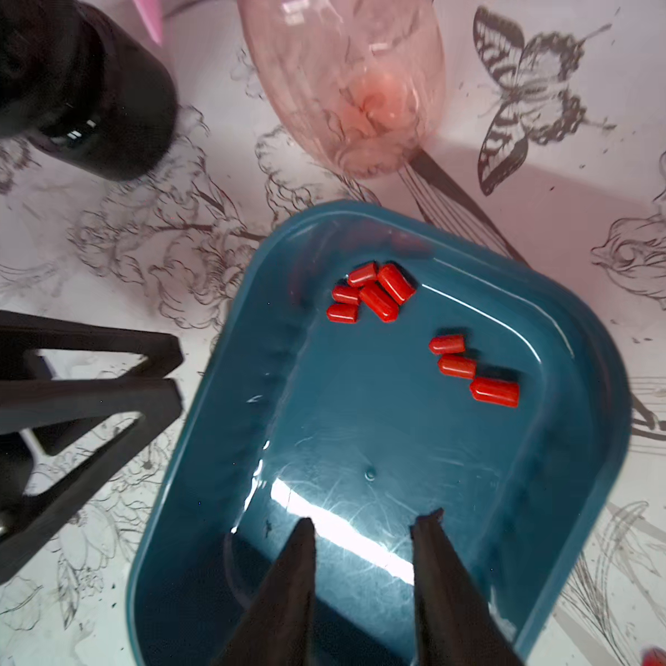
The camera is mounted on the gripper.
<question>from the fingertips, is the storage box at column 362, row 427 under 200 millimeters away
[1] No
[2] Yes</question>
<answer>[2]</answer>
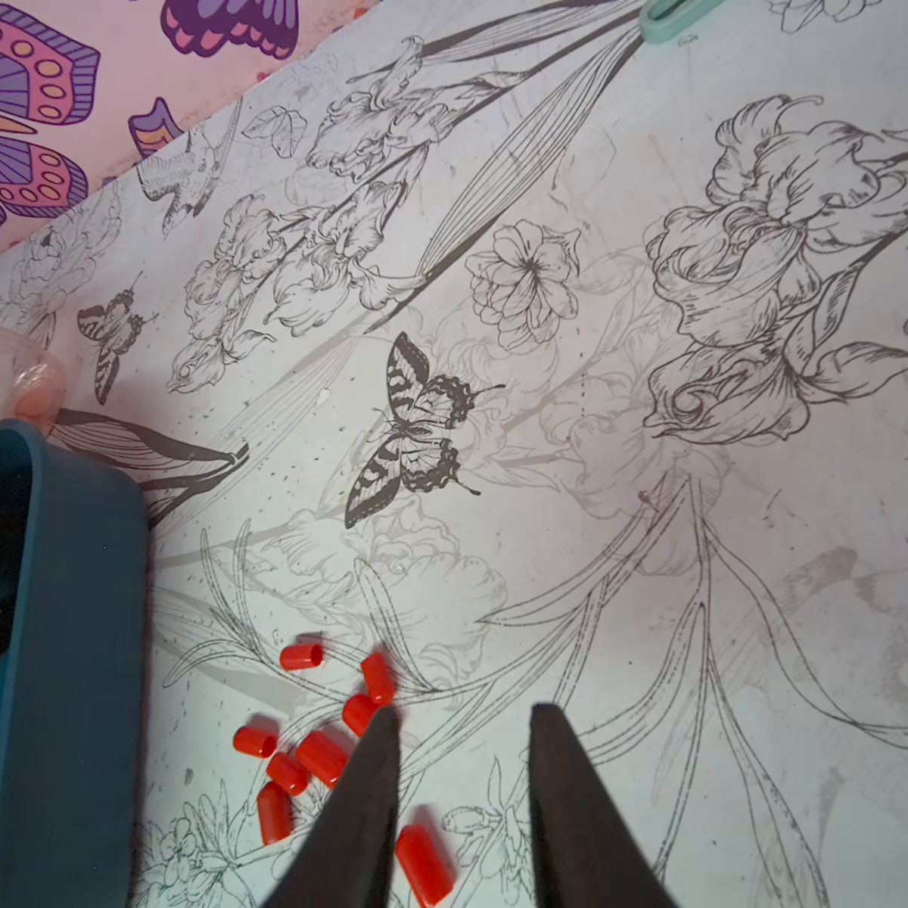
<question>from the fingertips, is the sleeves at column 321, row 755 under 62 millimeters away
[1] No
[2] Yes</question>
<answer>[1]</answer>
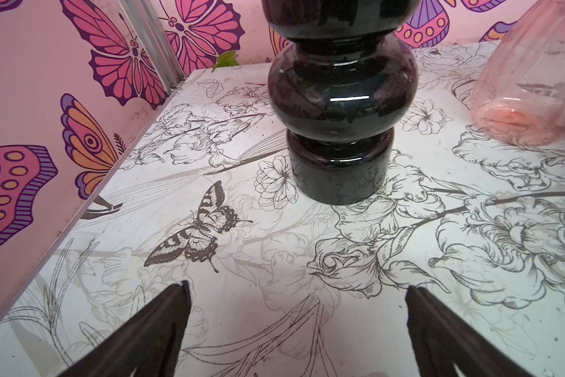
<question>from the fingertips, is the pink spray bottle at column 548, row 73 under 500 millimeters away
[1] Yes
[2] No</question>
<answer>[1]</answer>
